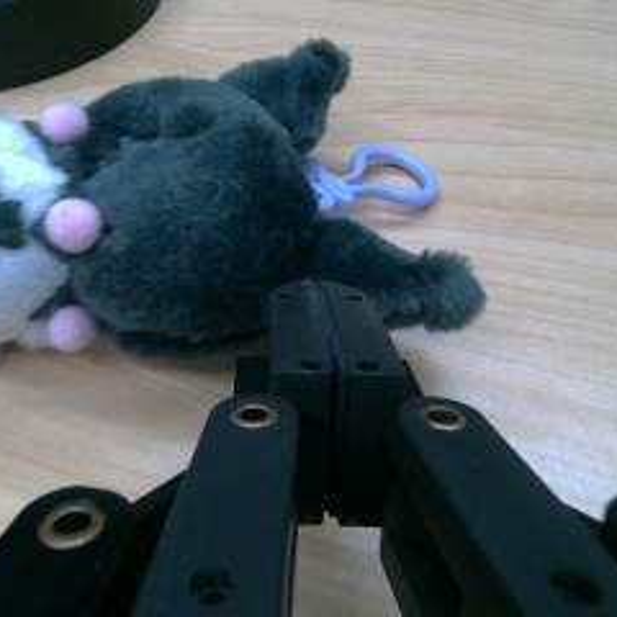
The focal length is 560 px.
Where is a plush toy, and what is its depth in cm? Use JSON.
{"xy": [111, 222], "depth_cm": 11.1}
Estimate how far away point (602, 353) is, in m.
0.137
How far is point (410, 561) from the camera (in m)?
0.069
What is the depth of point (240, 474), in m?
0.062
